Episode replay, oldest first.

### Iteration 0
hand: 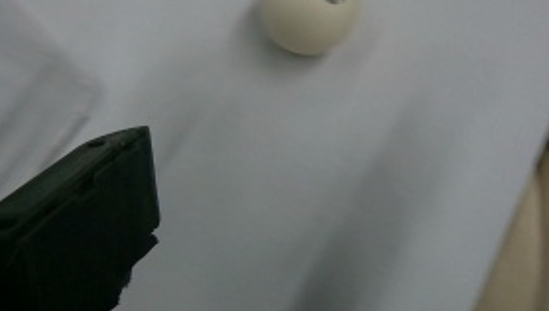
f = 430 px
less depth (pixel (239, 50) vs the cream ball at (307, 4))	the cream ball at (307, 4)

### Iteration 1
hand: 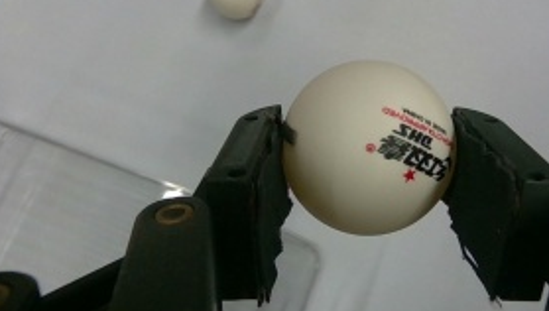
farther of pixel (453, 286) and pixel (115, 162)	pixel (115, 162)

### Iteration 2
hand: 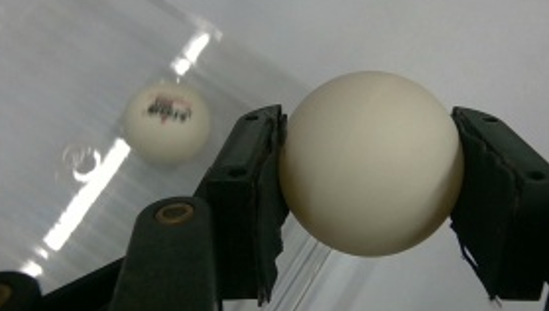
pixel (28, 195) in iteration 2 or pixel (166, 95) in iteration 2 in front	pixel (166, 95) in iteration 2
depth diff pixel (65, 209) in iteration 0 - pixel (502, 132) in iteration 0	-111 mm
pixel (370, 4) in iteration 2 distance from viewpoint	244 mm
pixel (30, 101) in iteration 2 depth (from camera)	245 mm
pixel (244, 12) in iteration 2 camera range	246 mm
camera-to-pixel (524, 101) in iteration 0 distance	182 mm
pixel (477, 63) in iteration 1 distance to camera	296 mm
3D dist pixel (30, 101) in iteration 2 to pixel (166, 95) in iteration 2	95 mm
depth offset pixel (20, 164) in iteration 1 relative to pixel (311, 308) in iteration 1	43 mm
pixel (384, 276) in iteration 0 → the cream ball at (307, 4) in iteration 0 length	109 mm
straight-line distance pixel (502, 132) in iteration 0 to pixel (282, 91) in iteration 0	100 mm
